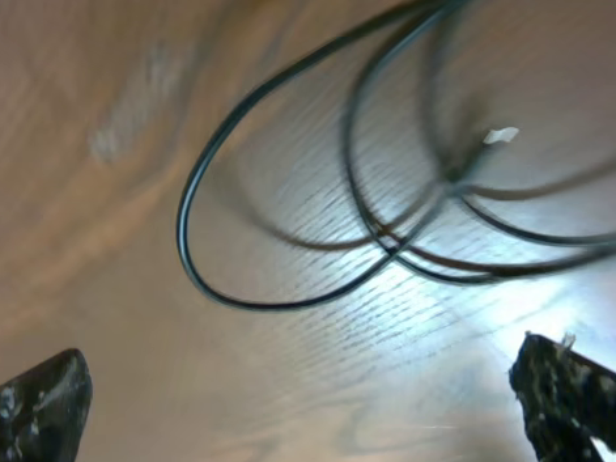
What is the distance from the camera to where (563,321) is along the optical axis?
219 mm

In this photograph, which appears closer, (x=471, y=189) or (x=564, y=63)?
(x=564, y=63)

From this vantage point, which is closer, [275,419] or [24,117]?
[24,117]

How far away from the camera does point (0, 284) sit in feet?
0.898

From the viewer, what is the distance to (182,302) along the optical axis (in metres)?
0.255

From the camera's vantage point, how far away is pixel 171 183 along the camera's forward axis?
214 millimetres

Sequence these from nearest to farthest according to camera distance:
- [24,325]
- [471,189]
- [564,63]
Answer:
[564,63] → [471,189] → [24,325]

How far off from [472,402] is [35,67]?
0.297 meters

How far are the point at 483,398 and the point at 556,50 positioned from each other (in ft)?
0.629

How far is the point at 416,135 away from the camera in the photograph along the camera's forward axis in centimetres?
18.3

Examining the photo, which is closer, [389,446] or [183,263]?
[183,263]

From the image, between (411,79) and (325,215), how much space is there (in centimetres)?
7.3

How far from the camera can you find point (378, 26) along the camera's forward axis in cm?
16.4

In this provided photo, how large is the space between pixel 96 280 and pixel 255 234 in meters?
0.113

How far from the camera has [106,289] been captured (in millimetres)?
259

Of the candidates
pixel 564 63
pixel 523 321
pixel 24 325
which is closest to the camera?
pixel 564 63

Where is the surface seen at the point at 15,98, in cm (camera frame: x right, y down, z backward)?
(-14.6, -6.6, -20.4)

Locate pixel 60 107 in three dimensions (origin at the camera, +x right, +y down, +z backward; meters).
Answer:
(-0.122, -0.061, -0.203)

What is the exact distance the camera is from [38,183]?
0.745 ft

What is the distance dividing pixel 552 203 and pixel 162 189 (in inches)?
7.27

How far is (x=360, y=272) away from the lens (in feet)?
0.734

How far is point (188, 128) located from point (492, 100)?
0.132 meters

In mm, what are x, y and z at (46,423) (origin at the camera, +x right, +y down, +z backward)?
(-51, 37, -80)
